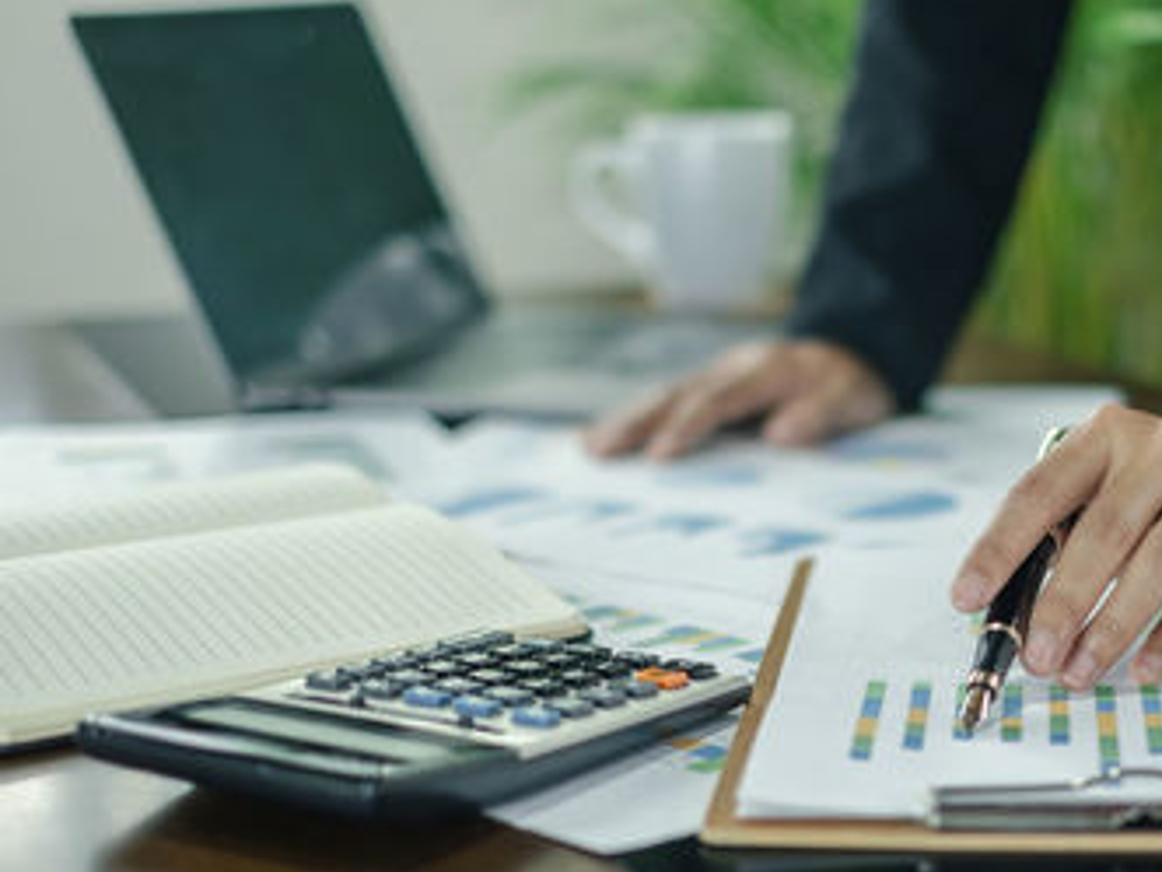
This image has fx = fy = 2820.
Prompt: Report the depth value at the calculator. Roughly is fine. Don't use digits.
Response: seven hundred fifty-eight millimetres

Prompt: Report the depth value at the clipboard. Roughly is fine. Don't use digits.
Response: seven hundred seven millimetres

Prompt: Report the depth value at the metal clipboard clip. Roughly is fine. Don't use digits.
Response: seven hundred thirteen millimetres

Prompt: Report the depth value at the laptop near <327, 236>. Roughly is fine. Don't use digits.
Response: one thousand three hundred seventy-nine millimetres

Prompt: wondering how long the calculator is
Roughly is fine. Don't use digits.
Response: one hundred seventy-seven millimetres

